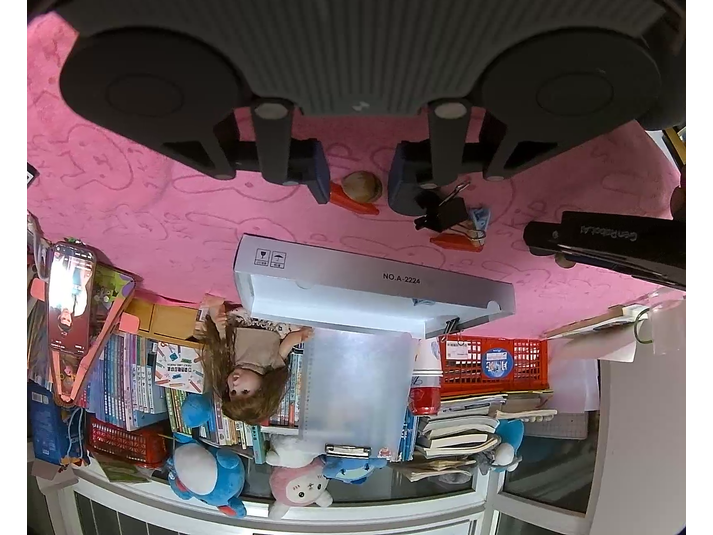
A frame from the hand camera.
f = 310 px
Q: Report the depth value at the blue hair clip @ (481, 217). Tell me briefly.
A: About 196 mm from the camera.
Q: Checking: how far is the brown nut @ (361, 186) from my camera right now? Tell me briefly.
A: 171 mm, roughly.
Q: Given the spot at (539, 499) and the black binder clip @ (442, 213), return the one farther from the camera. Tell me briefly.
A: Looks like the spot at (539, 499).
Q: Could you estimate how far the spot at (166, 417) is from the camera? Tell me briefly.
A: Close to 574 mm.
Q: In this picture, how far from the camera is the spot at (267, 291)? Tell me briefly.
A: Approximately 421 mm.
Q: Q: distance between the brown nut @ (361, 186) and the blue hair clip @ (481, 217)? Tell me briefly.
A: 87 mm
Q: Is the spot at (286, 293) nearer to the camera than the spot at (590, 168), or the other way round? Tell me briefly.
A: That's the spot at (590, 168).
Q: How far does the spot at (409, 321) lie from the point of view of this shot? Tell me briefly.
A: Estimated at 523 mm.
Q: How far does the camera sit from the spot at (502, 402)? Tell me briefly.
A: 662 mm, roughly.
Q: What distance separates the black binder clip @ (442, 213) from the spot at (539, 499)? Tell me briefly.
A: I'd say 977 mm.
